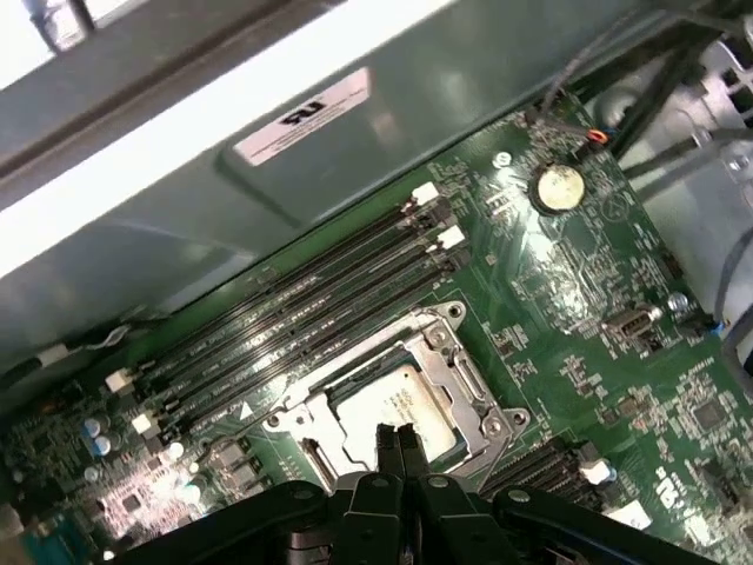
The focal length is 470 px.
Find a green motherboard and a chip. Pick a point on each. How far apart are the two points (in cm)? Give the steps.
Green motherboard: at (590, 341), depth ~ 21.0 cm
Chip: at (710, 414), depth ~ 21.0 cm
Gap across the image ~ 6.5 cm
Depth gap = 21.0 - 21.0 = 0.0 cm
Straight-line distance = sqrt(gap across the image**2 + depth gap**2) = sqrt(6.5**2 + 0.0**2) = 6.5 cm
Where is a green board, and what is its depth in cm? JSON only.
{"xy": [662, 411], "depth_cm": 21.0}
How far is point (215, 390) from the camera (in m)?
0.209
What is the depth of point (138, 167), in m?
0.057
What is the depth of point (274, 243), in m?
0.194
